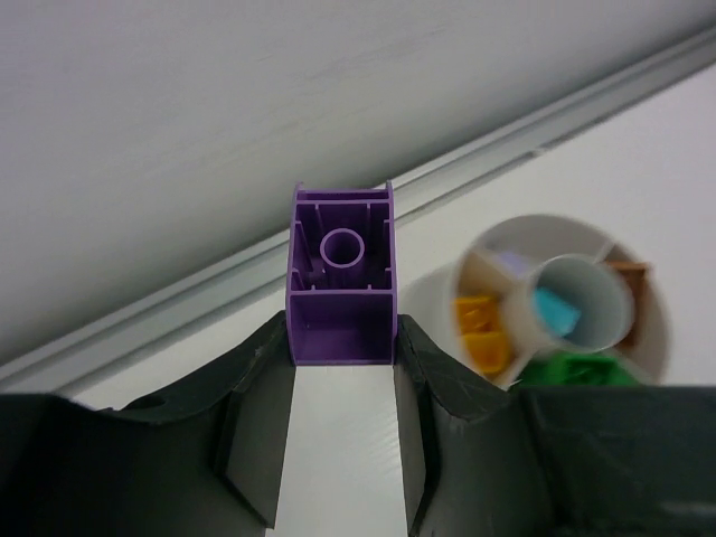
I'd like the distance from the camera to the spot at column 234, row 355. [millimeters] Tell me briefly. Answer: Measured from the camera, the spot at column 234, row 355 is 104 mm away.
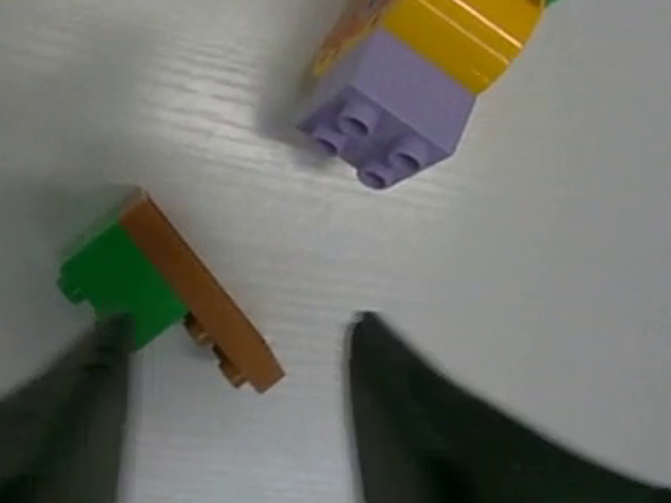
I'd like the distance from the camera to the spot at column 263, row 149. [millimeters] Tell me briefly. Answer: Measured from the camera, the spot at column 263, row 149 is 251 mm away.
